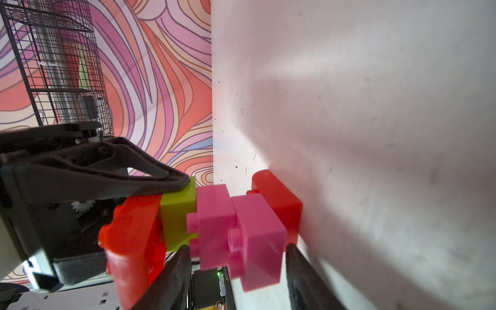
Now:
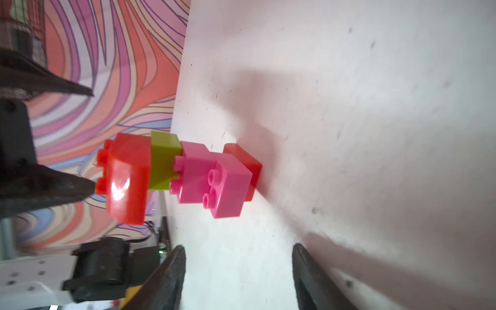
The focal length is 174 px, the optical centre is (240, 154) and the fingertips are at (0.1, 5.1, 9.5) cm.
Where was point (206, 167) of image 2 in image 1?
[225, 223]
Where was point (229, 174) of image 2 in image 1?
[251, 237]
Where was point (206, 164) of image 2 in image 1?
[224, 220]
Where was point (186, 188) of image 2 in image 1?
[206, 251]
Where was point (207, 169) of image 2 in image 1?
[226, 228]
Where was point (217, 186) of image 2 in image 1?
[241, 251]
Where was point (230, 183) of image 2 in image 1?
[253, 249]
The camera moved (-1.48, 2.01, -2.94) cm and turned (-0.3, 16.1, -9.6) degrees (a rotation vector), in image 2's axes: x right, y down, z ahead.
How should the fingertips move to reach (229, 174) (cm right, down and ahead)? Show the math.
Same point in image 1: (251, 237)
Lens distortion: small
Without the rotation = (251, 237) rotated by (0.3, -16.1, 9.6) degrees = (187, 235)
Shift in y = 235 − 174 = 61 px
Pixels from centre = 235 − 154 = 81 px
Depth = (focal length × move down − pixels from centre × move ahead) ÷ shift = (174 × 2.01 − 81 × (-2.94)) ÷ 61 = (349.74 − (-238.14)) ÷ 61 = 587.88 ÷ 61 = 9.6 cm
Right of the camera = (x − centre x) × depth ÷ focal length = (229 − 240) × 9.6 ÷ 174 = -0.6 cm
Down from the camera = (y − centre y) × depth ÷ focal length = (174 − 154) × 9.6 ÷ 174 = 1.1 cm
From the fingertips = (right, down, depth) − fingertips = (-0.6, 1.1, 9.6) − (0.1, 5.1, 9.5) = (-0.7, -4.0, 0.1) cm
Between the fingers? no
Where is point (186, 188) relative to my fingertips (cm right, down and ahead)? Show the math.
Same point in image 1: (206, 251)
Lens distortion: small
Without the rotation = (206, 251) rotated by (0.3, -16.1, 9.6) degrees = (133, 249)
Shift in y = 249 − 188 = 61 px
Pixels from centre = 249 − 154 = 95 px
Depth = (focal length × move down − pixels from centre × move ahead) ÷ shift = (174 × 2.01 − 95 × (-2.94)) ÷ 61 = (349.74 − (-279.3)) ÷ 61 = 629.04 ÷ 61 = 10.3 cm
Right of the camera ≈ -3.2 cm
Down from the camera ≈ 1.8 cm
From the fingertips = (right, down, depth) − fingertips = (-3.2, 1.8, 10.3) − (0.1, 5.1, 9.5) = (-3.3, -3.3, 0.8) cm
Between the fingers? no
